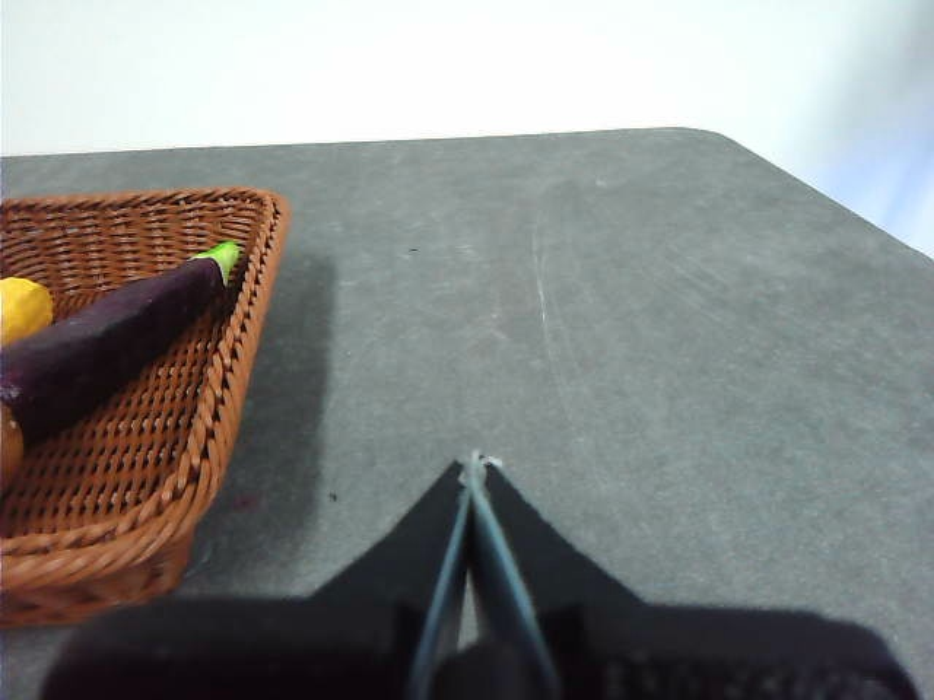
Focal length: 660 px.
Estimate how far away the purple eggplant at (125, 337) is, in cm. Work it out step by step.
Real size ~ 3.9 cm
Opposite edges: (104, 296), (141, 369)
Size in the image = sqrt((141 - 104)**2 + (369 - 296)**2) = 82 px
Distance = focal length * real size / size in the image = 660 * 3.9 / 82 = 31.4 cm
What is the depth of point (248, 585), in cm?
24.5
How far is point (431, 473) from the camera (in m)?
0.30
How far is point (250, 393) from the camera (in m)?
0.34
